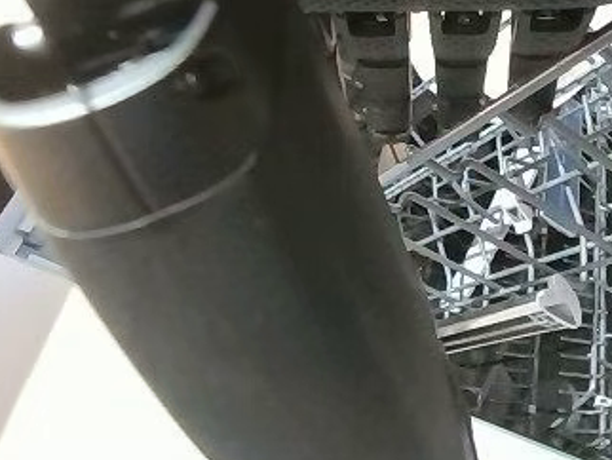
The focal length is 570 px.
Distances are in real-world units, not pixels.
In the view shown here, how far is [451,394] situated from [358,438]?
0.71 inches

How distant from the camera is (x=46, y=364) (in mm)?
259

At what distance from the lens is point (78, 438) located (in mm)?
257

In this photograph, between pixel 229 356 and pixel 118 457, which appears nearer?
pixel 229 356

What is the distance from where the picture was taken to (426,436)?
0.082 meters

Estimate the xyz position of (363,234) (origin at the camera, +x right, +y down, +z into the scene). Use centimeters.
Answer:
(0.7, 0.1, 7.1)

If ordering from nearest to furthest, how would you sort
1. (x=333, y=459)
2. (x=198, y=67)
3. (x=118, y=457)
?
(x=198, y=67) < (x=333, y=459) < (x=118, y=457)

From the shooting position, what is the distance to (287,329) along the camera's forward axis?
68 millimetres

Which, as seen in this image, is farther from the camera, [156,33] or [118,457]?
[118,457]

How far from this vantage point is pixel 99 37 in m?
0.059

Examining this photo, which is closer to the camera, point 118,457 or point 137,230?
point 137,230

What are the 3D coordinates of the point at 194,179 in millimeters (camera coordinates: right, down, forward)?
(-11, -5, 61)

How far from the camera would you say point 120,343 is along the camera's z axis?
0.252 ft

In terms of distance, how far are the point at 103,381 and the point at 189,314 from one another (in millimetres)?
223

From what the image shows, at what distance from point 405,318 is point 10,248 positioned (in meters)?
0.235

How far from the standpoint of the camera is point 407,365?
0.077 metres

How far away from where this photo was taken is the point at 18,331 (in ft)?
0.844

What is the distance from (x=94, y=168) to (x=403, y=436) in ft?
0.171

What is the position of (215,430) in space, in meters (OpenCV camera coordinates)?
(-0.011, 0.026, 0.077)

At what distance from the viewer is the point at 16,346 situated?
0.837ft

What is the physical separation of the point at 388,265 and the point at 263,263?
1.8cm

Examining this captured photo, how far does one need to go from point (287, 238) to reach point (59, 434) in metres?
0.226

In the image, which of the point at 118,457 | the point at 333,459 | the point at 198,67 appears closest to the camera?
the point at 198,67
